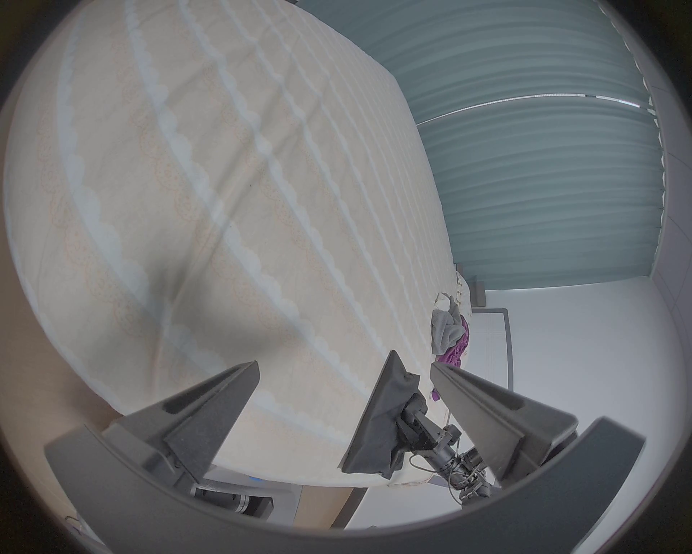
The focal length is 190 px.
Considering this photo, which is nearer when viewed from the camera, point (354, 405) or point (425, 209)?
point (354, 405)

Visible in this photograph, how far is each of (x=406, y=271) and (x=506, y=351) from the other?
1.468m

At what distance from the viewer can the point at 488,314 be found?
57.39 inches

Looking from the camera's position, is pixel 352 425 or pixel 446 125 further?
pixel 446 125

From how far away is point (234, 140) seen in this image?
12.2 cm

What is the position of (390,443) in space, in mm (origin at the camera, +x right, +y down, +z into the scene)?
(87, 322, 283)

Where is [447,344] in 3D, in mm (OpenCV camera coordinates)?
(361, 237, 591)

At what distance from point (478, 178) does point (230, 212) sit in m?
1.677

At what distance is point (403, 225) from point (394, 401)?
381 mm

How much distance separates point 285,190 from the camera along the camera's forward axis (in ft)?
0.556

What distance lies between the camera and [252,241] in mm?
142

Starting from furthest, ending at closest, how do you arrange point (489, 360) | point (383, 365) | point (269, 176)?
point (489, 360), point (383, 365), point (269, 176)

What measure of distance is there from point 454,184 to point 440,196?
156 millimetres

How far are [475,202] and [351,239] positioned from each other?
1.574m

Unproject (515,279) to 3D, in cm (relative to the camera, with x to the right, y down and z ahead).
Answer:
(170.0, 2.1, 146.7)

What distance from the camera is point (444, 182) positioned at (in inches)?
51.39

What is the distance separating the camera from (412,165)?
2.030ft

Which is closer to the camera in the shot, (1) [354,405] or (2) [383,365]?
(1) [354,405]

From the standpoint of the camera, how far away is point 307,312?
0.185 m

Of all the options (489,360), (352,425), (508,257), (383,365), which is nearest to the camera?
(352,425)

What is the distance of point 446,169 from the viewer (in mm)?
1233

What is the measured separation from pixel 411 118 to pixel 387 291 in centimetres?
114.9

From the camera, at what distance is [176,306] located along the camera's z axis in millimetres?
94
